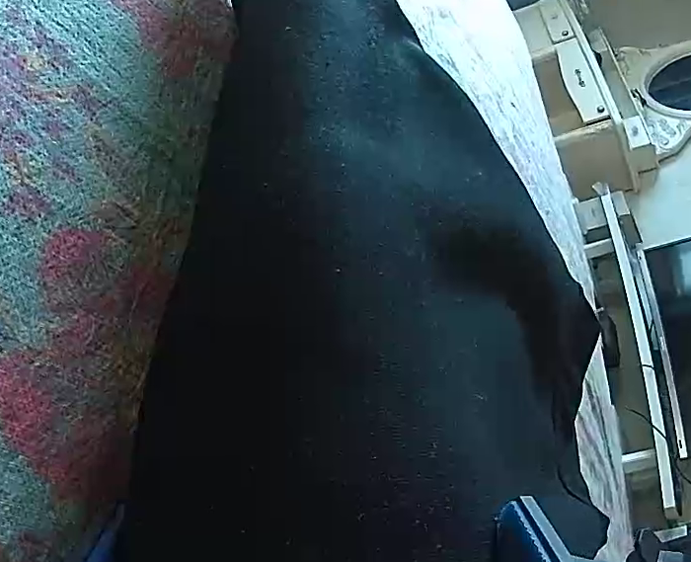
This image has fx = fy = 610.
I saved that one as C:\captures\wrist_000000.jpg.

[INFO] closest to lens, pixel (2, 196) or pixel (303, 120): pixel (2, 196)
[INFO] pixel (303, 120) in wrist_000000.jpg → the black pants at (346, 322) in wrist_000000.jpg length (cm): 5
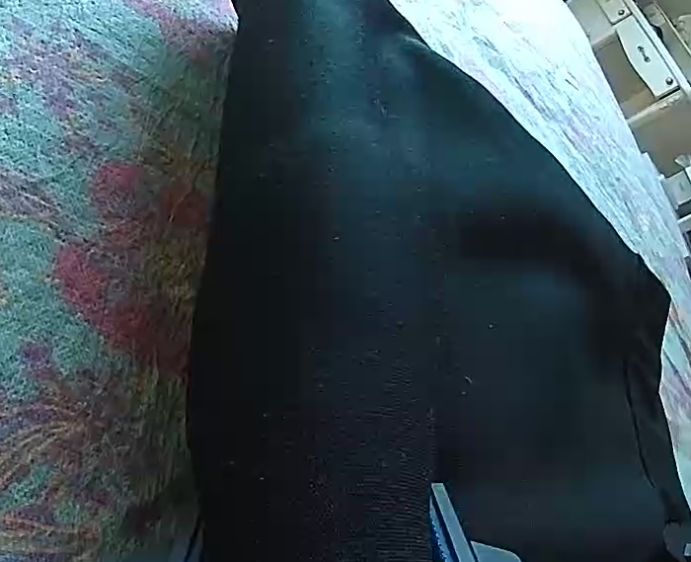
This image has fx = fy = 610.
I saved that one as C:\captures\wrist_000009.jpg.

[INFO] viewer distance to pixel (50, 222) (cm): 13
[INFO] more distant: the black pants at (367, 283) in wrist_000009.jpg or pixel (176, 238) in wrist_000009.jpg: pixel (176, 238) in wrist_000009.jpg
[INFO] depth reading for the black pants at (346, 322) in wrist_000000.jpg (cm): 11
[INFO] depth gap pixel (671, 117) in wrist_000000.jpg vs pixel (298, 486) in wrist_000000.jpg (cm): 241
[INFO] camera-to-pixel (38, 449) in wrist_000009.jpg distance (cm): 10
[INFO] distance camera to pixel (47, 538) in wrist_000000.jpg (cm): 8
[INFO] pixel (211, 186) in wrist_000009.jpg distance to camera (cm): 17
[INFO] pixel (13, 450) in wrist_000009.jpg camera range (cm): 10
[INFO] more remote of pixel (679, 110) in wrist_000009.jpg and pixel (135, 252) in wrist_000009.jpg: pixel (679, 110) in wrist_000009.jpg
